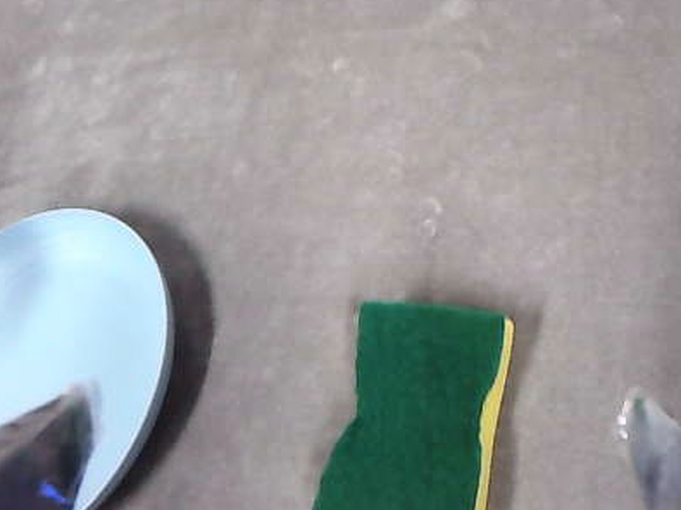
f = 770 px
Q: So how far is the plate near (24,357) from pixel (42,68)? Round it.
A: Best guess: 23 cm.
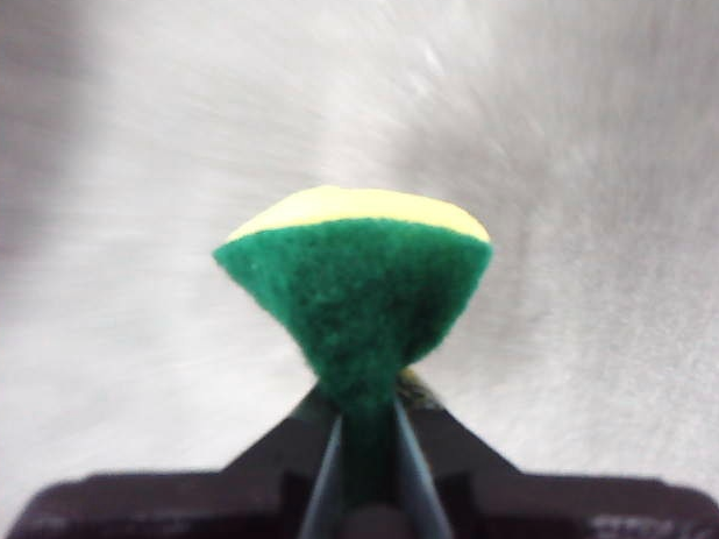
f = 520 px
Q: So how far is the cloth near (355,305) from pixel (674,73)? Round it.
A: Best guess: 16 cm.
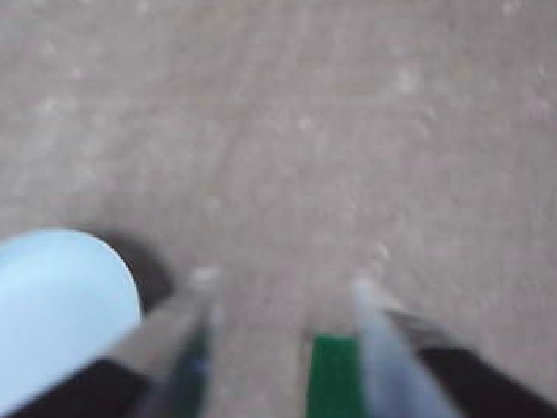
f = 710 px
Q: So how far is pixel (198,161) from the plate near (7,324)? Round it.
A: Best guess: 17 cm.
